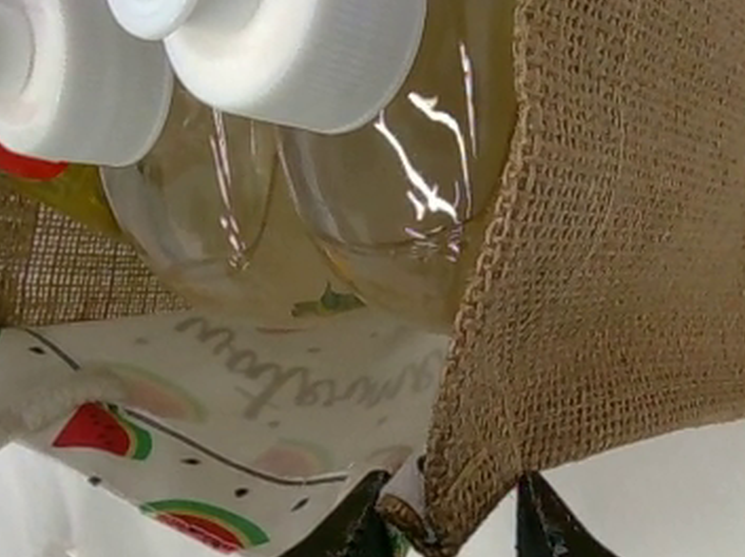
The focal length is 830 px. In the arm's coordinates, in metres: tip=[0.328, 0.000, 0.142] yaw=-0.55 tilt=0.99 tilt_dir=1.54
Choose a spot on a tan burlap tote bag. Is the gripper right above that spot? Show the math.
Tan burlap tote bag: pixel (661, 176)
Where the gripper would land: (708, 418)
Error right in the image ≈ 0.030 m (measured in the arm's xy plane; from this camera angle, the point appears left of the landing spot)
Error up in the image ≈ 0.055 m
Image right, in the arm's axes = (cos(yaw), sin(yaw)) = (cos(-0.55), sin(-0.55)) = (0.853, -0.523)
Image up, in the arm's axes = (-sin(yaw), cos(yaw)) = (0.523, 0.853)
Move = error right × image right + error up × image up = 0.030 × (0.853, -0.523) + 0.055 × (0.523, 0.853) = (0.054, 0.031) m
New position = tip + move = (0.328, 0.000) + (0.054, 0.031) = (0.382, 0.031) m
Length of the move = √(0.054² + 0.031²) = 0.062 m
Lined up (within 0.02 m)? 0.062 ≥ 0.02, so no
